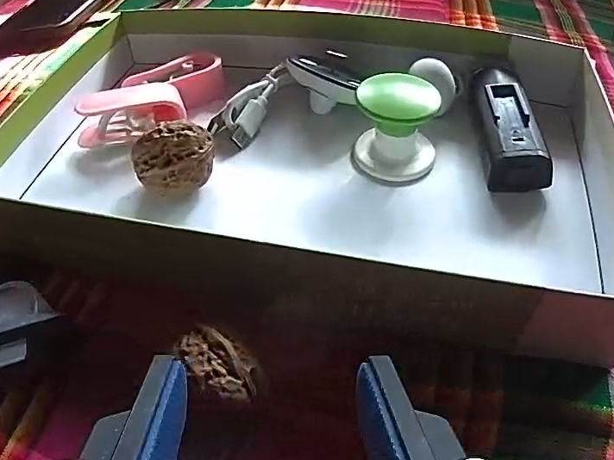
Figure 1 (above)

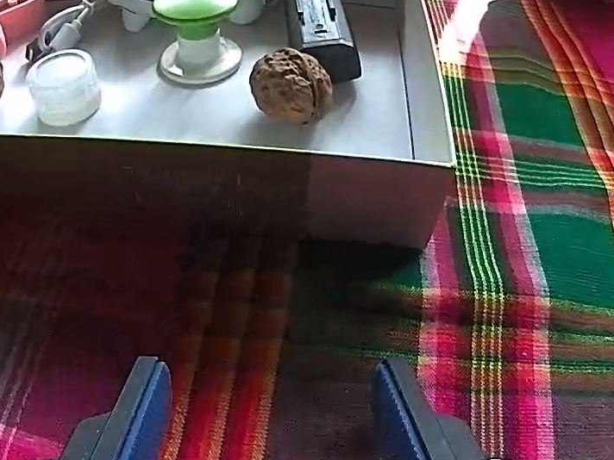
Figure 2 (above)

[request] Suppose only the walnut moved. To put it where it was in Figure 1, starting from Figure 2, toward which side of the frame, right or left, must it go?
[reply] left
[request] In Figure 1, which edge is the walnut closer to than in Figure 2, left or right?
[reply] left
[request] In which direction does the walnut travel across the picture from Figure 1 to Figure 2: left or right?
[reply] right
